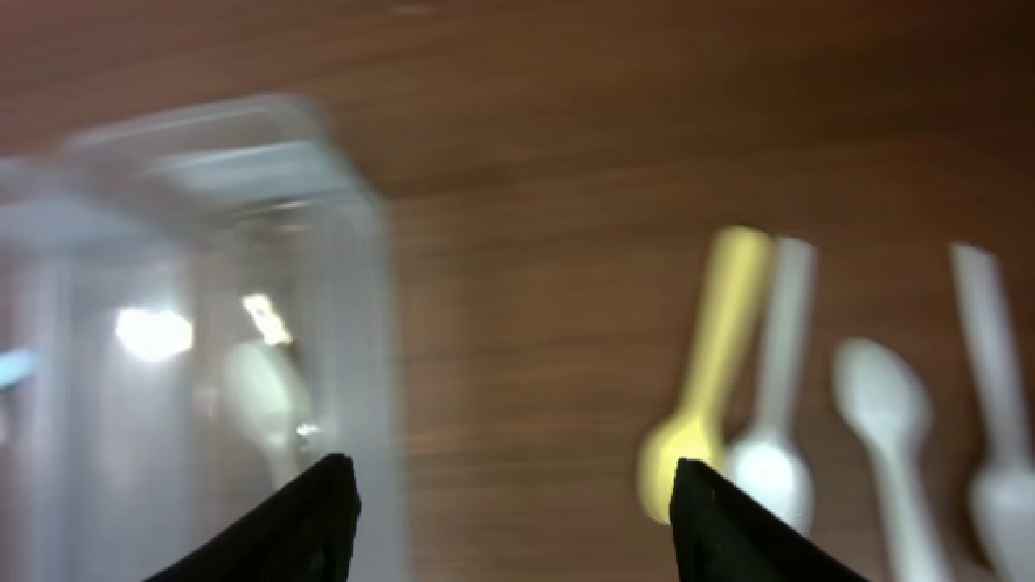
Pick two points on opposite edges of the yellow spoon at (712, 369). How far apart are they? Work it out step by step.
Actual size ≈ 16.3 cm
Endpoints: (659, 521), (761, 233)
Apparent size = √((761 - 659)² + (521 - 233)²) = 306 px
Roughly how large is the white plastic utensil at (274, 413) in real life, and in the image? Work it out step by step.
Actual size ≈ 7.7 cm
Endpoints: (236, 346), (298, 454)
Apparent size = √((298 - 236)² + (454 - 346)²) = 125 px
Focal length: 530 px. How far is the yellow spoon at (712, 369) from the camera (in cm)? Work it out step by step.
Distance = focal length · actual size / apparent size = 530 · 16.3 / 306 = 28.2 cm
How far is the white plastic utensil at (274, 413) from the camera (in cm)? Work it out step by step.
Distance = focal length · actual size / apparent size = 530 · 7.7 / 125 = 32.6 cm
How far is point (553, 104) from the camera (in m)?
0.32
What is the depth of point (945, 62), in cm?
28.6
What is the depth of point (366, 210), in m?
0.32
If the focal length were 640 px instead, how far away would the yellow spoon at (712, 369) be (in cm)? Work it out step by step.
Distance = focal length · actual size / apparent size = 640 · 16.3 / 306 = 34.1 cm
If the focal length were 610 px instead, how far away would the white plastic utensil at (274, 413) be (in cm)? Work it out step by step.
Distance = focal length · actual size / apparent size = 610 · 7.7 / 125 = 37.6 cm
